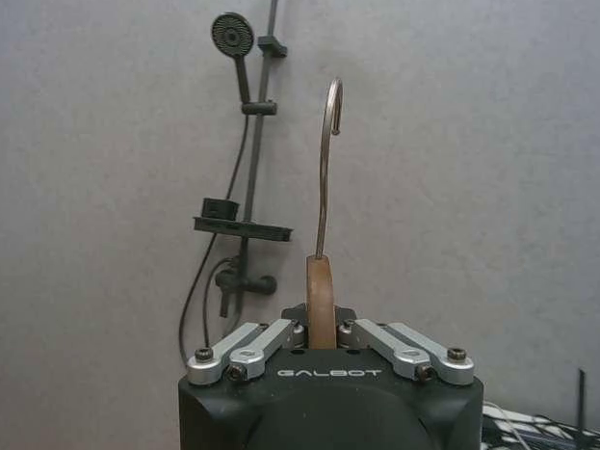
Prompt: depth of point (129, 327) relative to point (546, 158), how much more
I need it in millimetres. Roughly is fine.
Response: The distance from the camera to point (129, 327) exceeds that to point (546, 158) by 361 mm.

Prompt: depth of point (133, 393) relative to point (503, 290), how much more
I need it in millimetres. Roughly is fine.
Response: The distance from the camera to point (133, 393) exceeds that to point (503, 290) by 328 mm.

Prompt: Estimate the true distance between point (363, 277) and point (503, 290). I need it in millimetres. Roughly is fine.
Response: The distance from point (363, 277) to point (503, 290) is 359 mm.

Prompt: camera to point (463, 258) distance pls
I need it in millimetres. Roughly is fine.
Response: Along the camera's viewing axis, point (463, 258) is 1000 mm out.

Prompt: What distance separates point (362, 304) from the camera? I need it in millimetres. Roughly is fine.
Response: The range from the camera to point (362, 304) is 1074 mm.

Prompt: the depth at point (363, 277)? I need it in millimetres. Roughly is fine.
Response: From the lens, point (363, 277) is about 1077 mm away.

